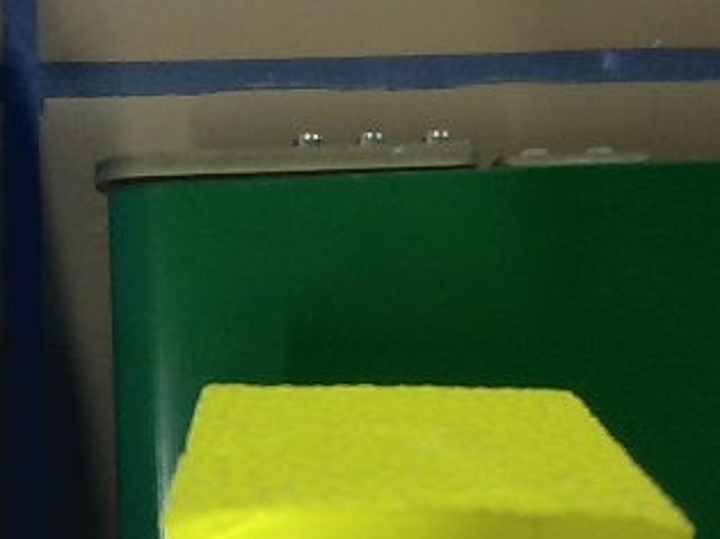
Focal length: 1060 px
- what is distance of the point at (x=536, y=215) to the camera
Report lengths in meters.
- The depth is 0.226 m.
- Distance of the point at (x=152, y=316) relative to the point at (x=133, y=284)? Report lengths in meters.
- They're about 0.008 m apart.
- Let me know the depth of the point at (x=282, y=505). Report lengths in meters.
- Somewhere near 0.117 m.
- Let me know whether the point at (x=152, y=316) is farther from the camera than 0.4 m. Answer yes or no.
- No
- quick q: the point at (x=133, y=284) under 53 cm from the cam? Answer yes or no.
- Yes
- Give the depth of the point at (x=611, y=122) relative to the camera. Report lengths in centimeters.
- It's 30.3 cm away.
